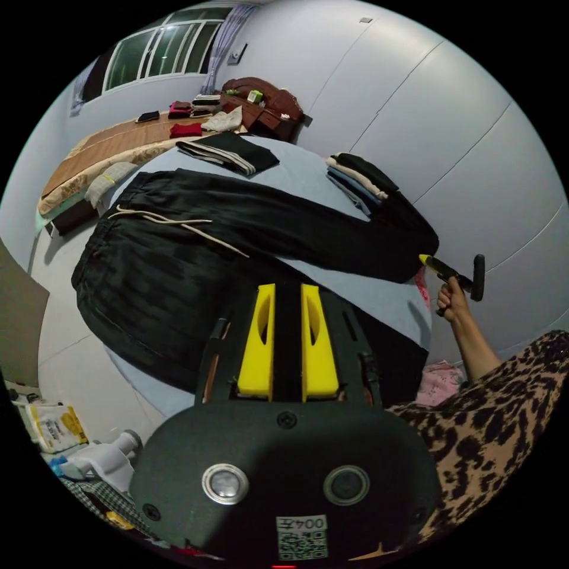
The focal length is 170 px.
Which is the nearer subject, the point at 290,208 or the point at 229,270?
the point at 229,270

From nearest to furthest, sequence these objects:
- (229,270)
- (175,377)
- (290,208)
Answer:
1. (175,377)
2. (229,270)
3. (290,208)

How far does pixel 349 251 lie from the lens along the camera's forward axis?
540 millimetres

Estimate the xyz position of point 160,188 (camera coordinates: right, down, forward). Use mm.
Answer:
(-369, -294, 342)

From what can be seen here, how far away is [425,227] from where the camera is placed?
569 mm

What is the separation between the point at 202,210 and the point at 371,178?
75.3 cm

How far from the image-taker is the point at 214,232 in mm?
354

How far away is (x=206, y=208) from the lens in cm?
38.9

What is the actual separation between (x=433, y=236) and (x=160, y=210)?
1028mm

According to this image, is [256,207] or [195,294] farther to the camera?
[256,207]

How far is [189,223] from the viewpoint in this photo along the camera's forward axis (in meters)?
0.339

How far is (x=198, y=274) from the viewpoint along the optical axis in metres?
0.323

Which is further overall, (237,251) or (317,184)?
(317,184)

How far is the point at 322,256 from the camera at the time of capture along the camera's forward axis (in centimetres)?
47.1

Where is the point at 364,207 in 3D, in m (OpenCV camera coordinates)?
(0.376, -0.415, 0.717)

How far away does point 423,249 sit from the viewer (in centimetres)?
58.7

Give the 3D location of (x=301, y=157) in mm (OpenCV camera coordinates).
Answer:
(76, -768, 784)

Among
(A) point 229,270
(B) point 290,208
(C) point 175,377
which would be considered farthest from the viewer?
(B) point 290,208

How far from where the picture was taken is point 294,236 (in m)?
0.449

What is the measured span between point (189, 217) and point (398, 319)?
722 mm

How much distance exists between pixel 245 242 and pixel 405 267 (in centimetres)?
65.5

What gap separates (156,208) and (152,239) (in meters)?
0.097

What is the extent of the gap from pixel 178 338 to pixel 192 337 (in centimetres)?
2.9
